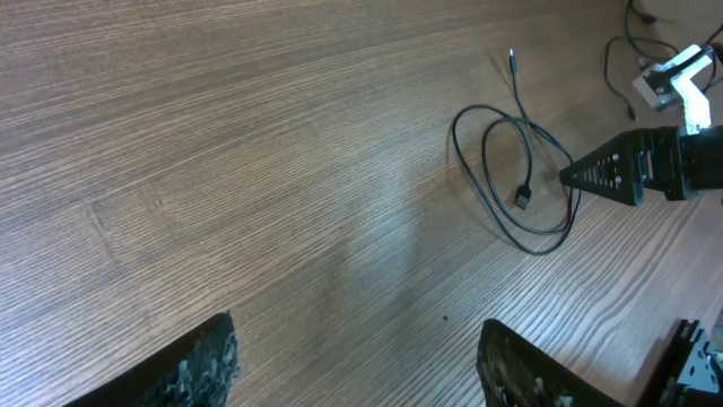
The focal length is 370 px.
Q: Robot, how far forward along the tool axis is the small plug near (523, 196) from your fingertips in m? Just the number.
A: 0.306
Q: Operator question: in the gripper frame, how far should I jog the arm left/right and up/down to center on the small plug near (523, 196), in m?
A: right: 0.183, down: 0.102
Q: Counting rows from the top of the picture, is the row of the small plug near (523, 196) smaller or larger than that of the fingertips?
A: smaller
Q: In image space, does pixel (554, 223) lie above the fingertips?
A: yes
